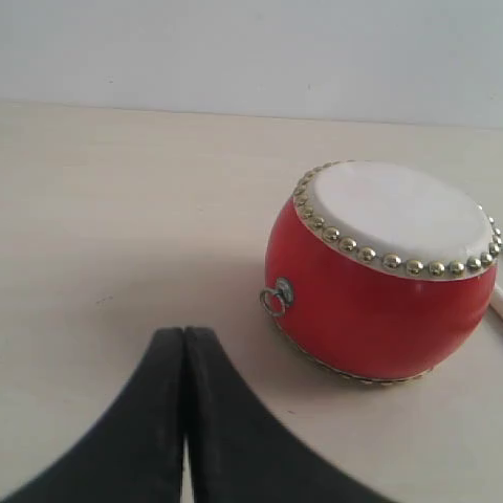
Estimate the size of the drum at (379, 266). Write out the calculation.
Actual span ≈ 14.4 cm
Opposite edges: (329, 367), (426, 174)
Span in the image = √((426 − 329)² + (367 − 174)²) = 216 px
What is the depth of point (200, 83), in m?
0.644
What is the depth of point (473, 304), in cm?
29.4
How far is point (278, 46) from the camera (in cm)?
62.1
